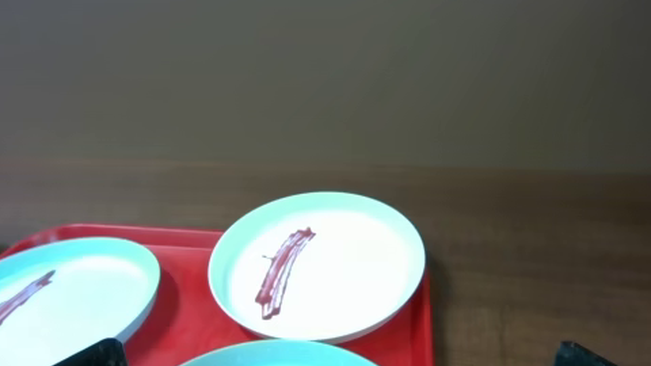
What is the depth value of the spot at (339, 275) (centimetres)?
Around 37.7 centimetres.
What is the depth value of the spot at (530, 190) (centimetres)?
Around 52.4 centimetres.
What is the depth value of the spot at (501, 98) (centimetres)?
Around 55.1 centimetres.
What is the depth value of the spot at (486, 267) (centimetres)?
Around 39.4 centimetres.
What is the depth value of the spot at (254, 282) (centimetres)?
Around 37.4 centimetres.
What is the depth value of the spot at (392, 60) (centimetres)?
Around 55.8 centimetres.
